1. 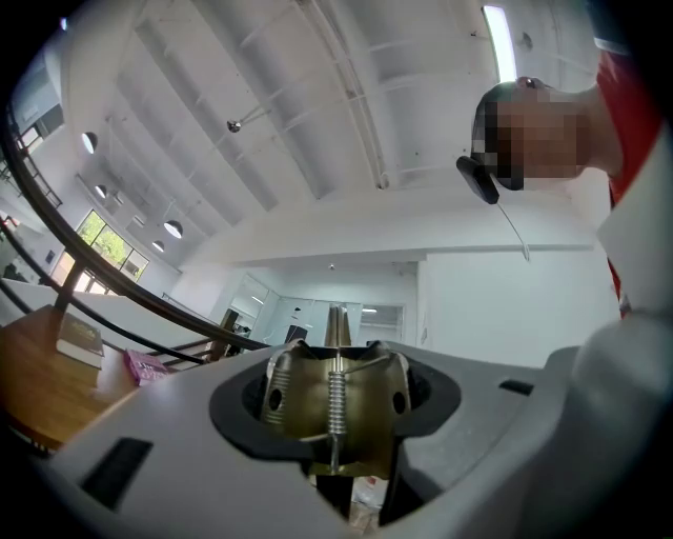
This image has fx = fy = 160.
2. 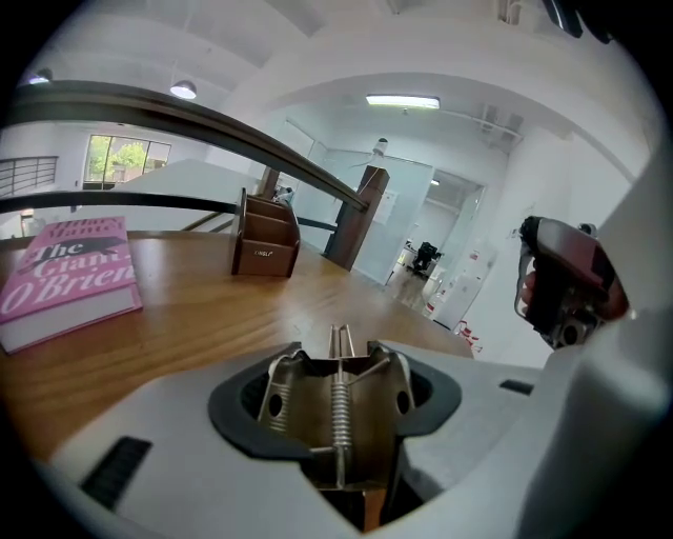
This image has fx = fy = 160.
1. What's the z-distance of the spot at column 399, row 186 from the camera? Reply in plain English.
Around 283 cm.
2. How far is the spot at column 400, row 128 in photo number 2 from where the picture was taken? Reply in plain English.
260 cm.
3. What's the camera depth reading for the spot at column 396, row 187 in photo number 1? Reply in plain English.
Looks like 228 cm.
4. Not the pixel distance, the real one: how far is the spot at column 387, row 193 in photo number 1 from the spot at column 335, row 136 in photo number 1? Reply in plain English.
Just about 121 cm.
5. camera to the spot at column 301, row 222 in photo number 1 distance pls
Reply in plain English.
Close to 273 cm.
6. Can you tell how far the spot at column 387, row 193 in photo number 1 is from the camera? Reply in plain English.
Somewhere near 232 cm.
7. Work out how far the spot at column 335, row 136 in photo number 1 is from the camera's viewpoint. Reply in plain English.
It's about 204 cm away.
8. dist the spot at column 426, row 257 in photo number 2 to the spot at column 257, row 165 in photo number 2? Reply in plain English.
My estimate is 542 cm.
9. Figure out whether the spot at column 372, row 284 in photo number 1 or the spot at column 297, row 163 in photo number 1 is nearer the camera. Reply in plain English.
It's the spot at column 297, row 163 in photo number 1.
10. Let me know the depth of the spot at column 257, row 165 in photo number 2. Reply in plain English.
Maybe 243 cm.
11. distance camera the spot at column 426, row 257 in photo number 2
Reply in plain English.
It's 499 cm away.
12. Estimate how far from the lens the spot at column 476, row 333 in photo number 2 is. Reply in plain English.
Depth: 122 cm.
